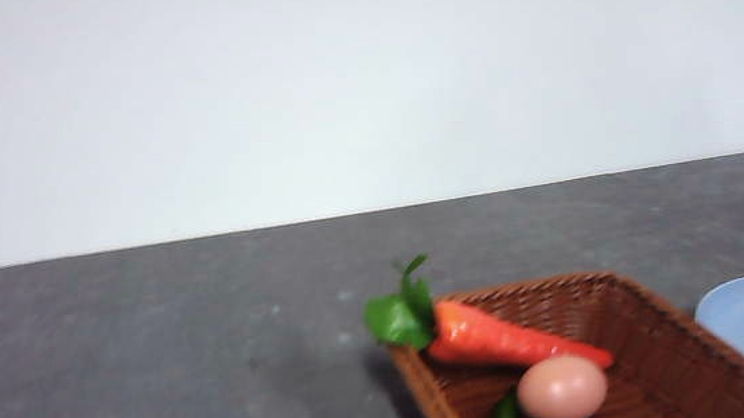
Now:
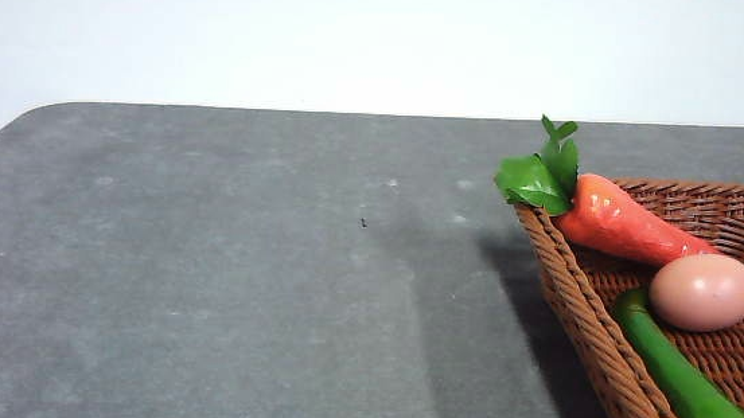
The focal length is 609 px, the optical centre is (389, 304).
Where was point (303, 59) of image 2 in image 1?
[167, 194]
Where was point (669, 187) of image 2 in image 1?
[517, 290]
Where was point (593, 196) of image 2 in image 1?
[451, 324]
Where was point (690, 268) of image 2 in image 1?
[546, 375]
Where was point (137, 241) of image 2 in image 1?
out of view
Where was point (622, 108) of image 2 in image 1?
[474, 182]
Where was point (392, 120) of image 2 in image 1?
[266, 234]
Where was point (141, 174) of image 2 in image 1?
[19, 355]
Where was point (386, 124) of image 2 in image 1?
[261, 239]
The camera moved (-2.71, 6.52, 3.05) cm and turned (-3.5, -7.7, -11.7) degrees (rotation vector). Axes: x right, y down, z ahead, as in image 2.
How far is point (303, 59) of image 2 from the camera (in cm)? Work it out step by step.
Match in image 1: (167, 194)
Lens distortion: small
Without the rotation = (167, 194) rotated by (3.5, 7.7, 11.7) degrees = (282, 126)
Disparity in y = 126 - 59 = 67 px
Pixels from centre = 126 - 304 = -178 px
Depth = (focal length · move down - pixels from centre · move ahead) / disparity = (609 · 6.52 - (-178) · 3.05) / 67 = (3970.68 - (-542.9)) / 67 = 4513.58 / 67 = 67.4 cm
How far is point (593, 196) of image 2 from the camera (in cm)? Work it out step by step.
Match in image 1: (451, 324)
Lens distortion: small
Without the rotation = (451, 324) rotated by (3.5, 7.7, 11.7) degrees = (533, 308)
Disparity in y = 308 - 196 = 112 px
Pixels from centre = 308 - 304 = 4 px
Depth = (focal length · move down - pixels from centre · move ahead) / disparity = (609 · 6.52 - 4 · 3.05) / 112 = (3970.68 - 12.2) / 112 = 3958.48 / 112 = 35.3 cm
